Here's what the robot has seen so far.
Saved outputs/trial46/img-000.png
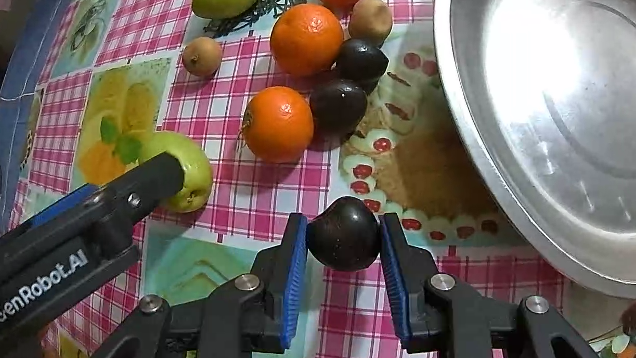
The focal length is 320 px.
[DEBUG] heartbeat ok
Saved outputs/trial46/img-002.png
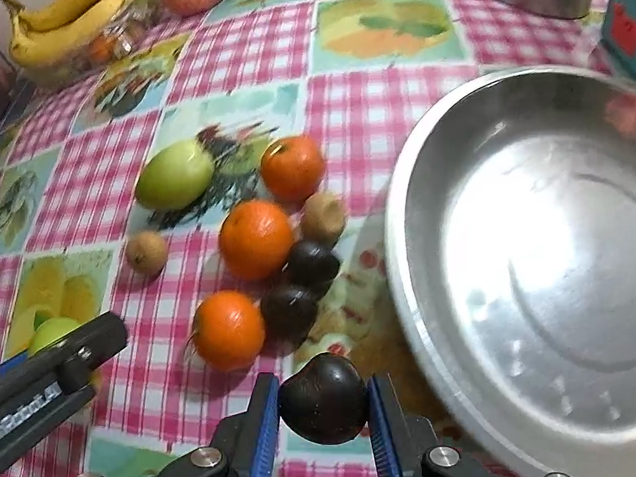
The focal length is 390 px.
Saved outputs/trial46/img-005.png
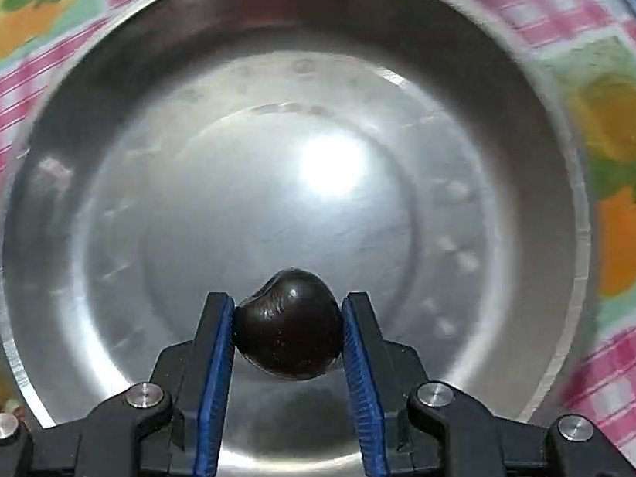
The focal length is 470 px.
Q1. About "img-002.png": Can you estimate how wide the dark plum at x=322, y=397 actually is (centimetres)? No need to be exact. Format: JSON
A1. {"estimate_cm": 3}

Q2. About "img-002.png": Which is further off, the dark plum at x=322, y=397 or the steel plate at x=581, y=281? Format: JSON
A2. {"estimate": "steel plate"}

